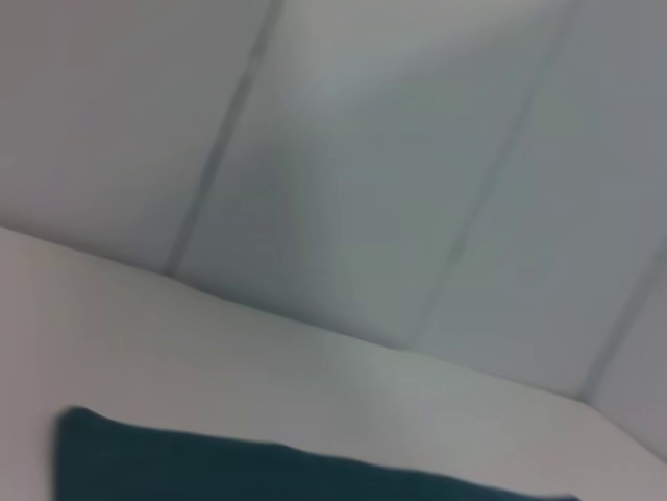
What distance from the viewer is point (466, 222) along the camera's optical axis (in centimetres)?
96.9

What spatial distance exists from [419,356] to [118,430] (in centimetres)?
61.3

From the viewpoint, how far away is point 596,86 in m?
0.960

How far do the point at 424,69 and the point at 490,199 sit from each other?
22.5 centimetres

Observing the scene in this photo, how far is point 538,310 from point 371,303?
29.9 cm

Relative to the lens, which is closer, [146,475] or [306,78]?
[146,475]

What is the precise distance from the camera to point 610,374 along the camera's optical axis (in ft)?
3.688

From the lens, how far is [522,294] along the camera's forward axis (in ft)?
3.411

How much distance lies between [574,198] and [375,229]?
0.334m

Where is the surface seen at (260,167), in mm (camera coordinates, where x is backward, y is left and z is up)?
(-856, 90, 118)

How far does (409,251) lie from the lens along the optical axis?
37.63 inches

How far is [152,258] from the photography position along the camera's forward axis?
0.853m

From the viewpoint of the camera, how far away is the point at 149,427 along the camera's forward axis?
0.493 metres

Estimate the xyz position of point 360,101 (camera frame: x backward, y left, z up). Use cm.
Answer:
(-86.6, -4.6, 20.8)

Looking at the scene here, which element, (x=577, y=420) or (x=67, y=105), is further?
(x=577, y=420)

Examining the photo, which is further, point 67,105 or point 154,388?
point 67,105

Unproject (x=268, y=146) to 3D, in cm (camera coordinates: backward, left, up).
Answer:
(-85.0, 7.8, 14.5)

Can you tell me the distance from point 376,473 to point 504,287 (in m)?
0.534

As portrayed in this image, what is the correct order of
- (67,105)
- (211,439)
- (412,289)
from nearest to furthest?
(211,439) → (67,105) → (412,289)

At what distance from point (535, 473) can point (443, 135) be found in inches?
18.32

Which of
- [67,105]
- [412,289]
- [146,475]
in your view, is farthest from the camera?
[412,289]

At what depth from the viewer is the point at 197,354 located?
2.178 ft

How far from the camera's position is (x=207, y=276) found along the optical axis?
34.65 inches
